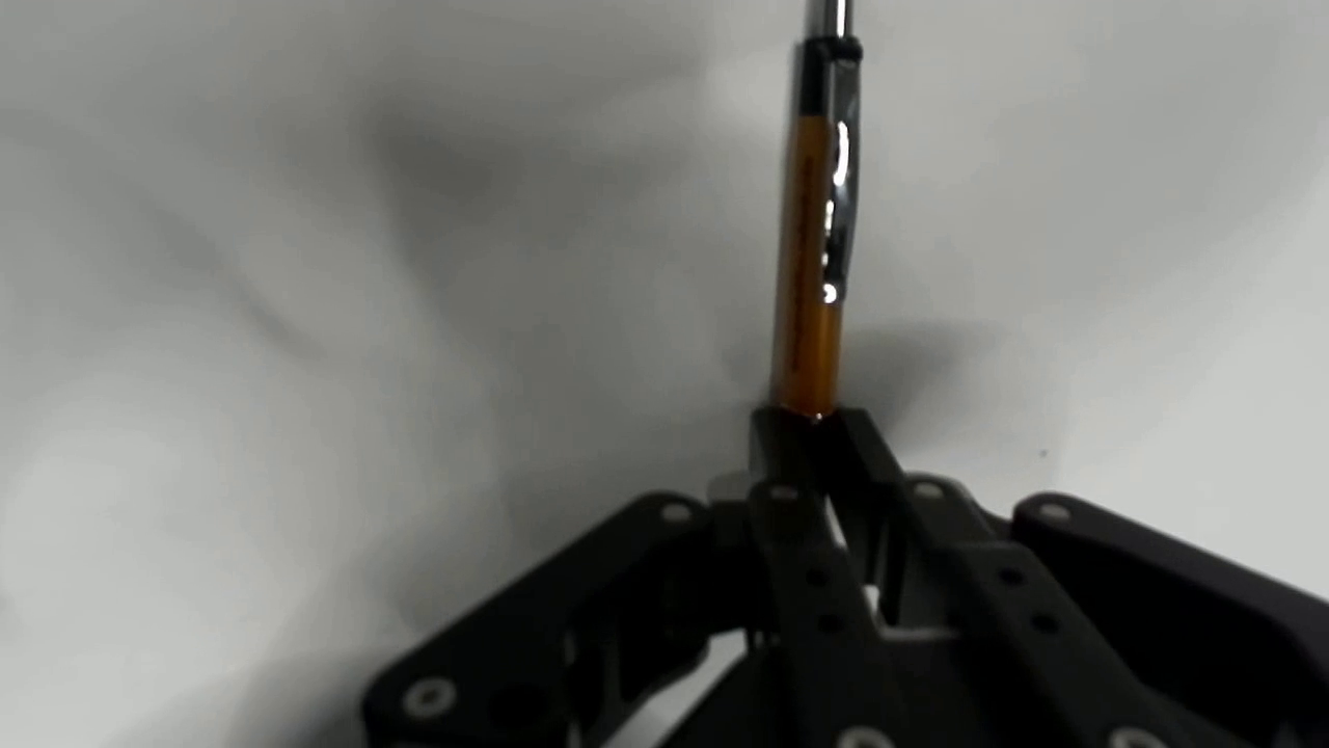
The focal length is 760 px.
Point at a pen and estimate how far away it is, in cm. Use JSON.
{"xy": [818, 198], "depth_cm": 14.9}
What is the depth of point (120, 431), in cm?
15.9
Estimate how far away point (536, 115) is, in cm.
14.6
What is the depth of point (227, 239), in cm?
14.8
